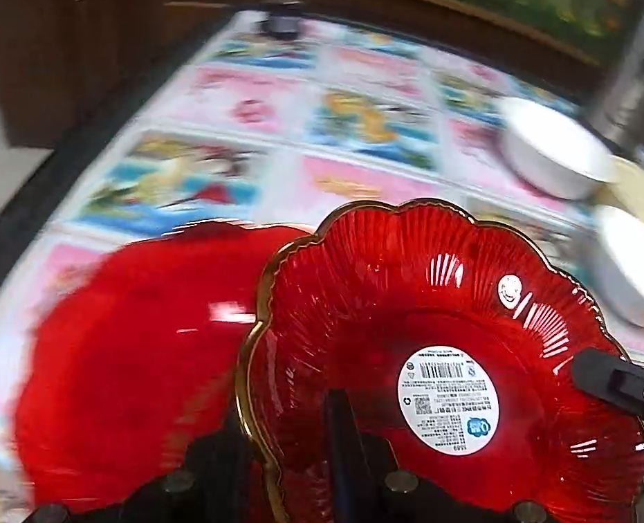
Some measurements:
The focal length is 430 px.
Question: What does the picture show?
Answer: Two shiny red scalloped dishes, one with a round white label, are on a table with a colourful picture-patterned cover, with white bowls at the right and dark gripper parts at the bottom.

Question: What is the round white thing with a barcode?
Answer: A product label sticker

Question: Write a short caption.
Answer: Glossy red dishes with wavy rims on a brightly patterned tabletop.

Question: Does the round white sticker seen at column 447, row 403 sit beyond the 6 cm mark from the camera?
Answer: Yep.

